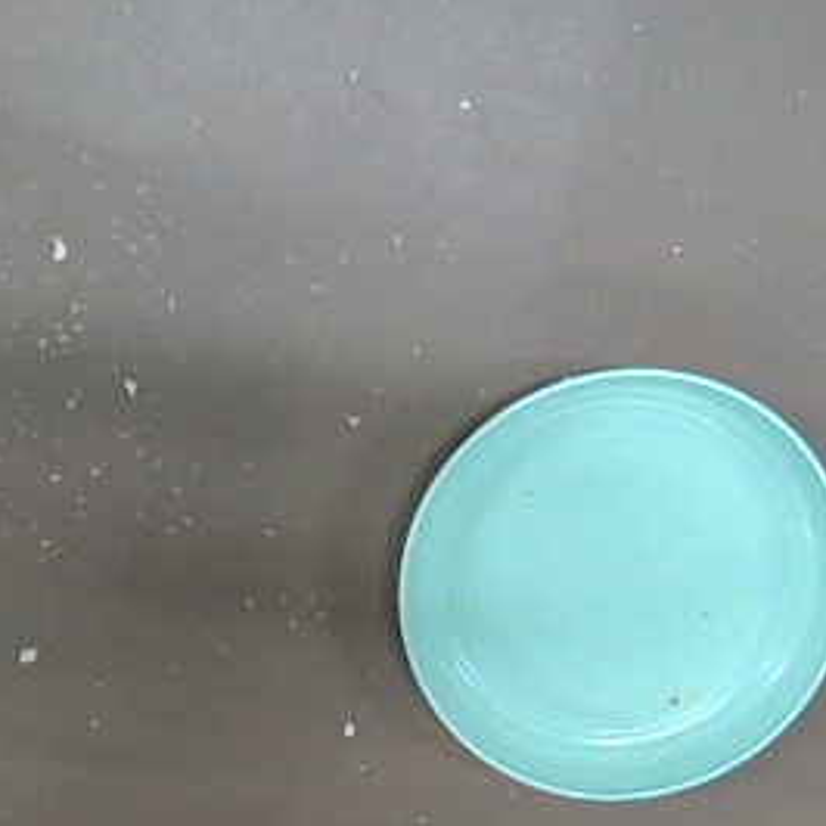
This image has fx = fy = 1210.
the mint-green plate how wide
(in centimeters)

around 19.8 cm

